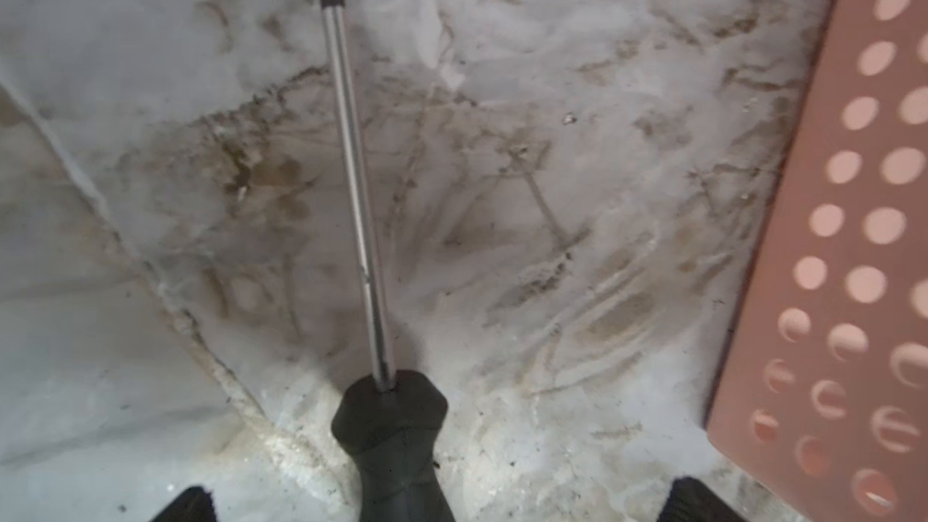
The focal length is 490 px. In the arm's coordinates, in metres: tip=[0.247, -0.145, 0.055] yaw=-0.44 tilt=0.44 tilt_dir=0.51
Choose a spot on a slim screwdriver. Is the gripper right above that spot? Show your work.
Slim screwdriver: pixel (405, 479)
Going straight down, the gripper lands at: (412, 443)
Offset right in the picture ≈ -0.002 m
Offset up in the picture ≈ -0.008 m
Picture right, in the arm's axes = (cos(yaw), sin(yaw)) = (cos(-0.44), sin(-0.44)) = (0.905, -0.426)
Picture up, in the arm's axes = (-sin(yaw), cos(yaw)) = (0.426, 0.905)
Move = offset right × picture right + offset up × picture up = -0.002 × (0.905, -0.426) + (-0.008) × (0.426, 0.905) = (-0.005, -0.006) m
Target = tip + move = (0.247, -0.145) + (-0.005, -0.006) = (0.242, -0.151) m
Distance to move = √((-0.005)² + (-0.006)²) = 0.008 m
Lined up (within 0.02 m)? 0.008 < 0.02, so yes
